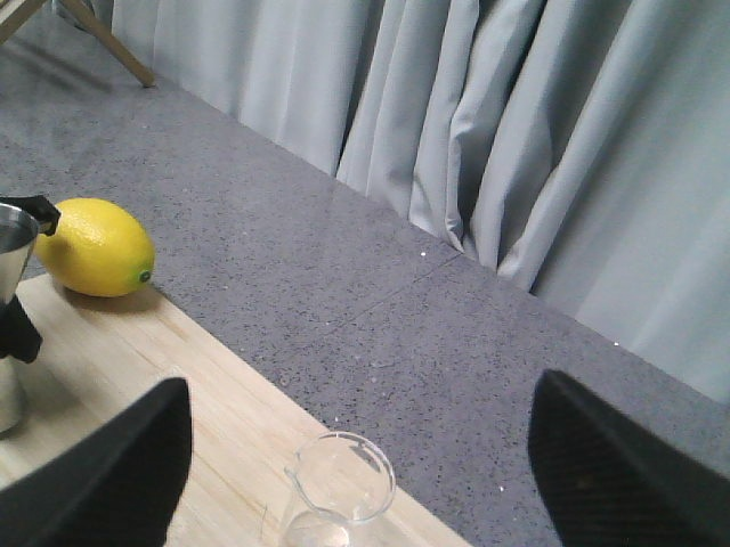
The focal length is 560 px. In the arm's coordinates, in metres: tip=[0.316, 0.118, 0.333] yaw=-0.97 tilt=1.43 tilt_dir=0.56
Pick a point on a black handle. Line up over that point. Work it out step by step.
Black handle: pixel (37, 205)
Going straight down, the gripper lands: below the image
Gap right in the image ≈ -0.173 m
Gap up in the image ≈ 0.215 m
Image right, in the arm's axes = (cos(yaw), sin(yaw)) = (cos(-0.97), sin(-0.97)) = (0.565, -0.825)
Image up, in the arm's axes = (-sin(yaw), cos(yaw)) = (0.825, 0.565)
Move = gap right × image right + gap up × image up = -0.173 × (0.565, -0.825) + 0.215 × (0.825, 0.565) = (0.080, 0.264) m
Goal = tip + move = (0.316, 0.118) + (0.080, 0.264) = (0.396, 0.382) m
Length of the move = √(0.080² + 0.264²) = 0.276 m
Already lined up (within 0.02 m)? 0.276 ≥ 0.02, so no
